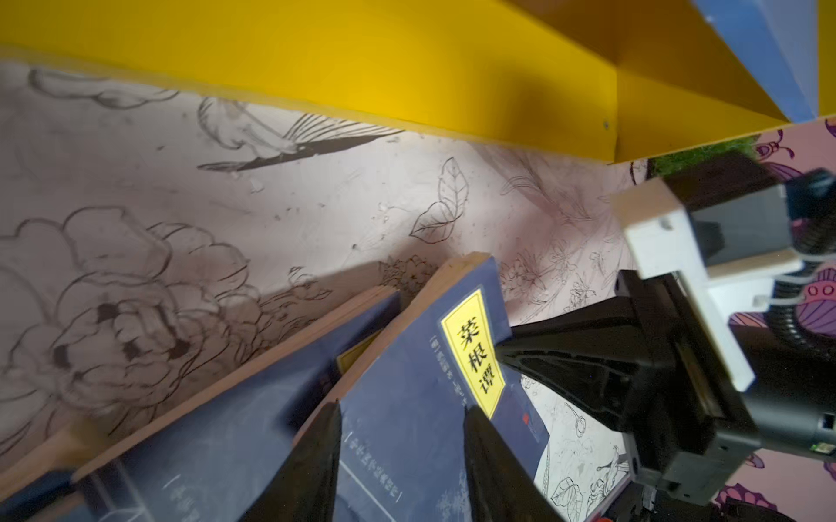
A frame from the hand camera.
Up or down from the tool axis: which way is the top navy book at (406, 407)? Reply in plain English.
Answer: To aim directly at the top navy book at (406, 407), the end effector must shift, in its own frame, down.
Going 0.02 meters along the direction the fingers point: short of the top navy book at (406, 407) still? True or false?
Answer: True.
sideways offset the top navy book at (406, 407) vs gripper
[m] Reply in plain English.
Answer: The lateral shift required before the jaws line up with the top navy book at (406, 407) is 0.004 meters right.
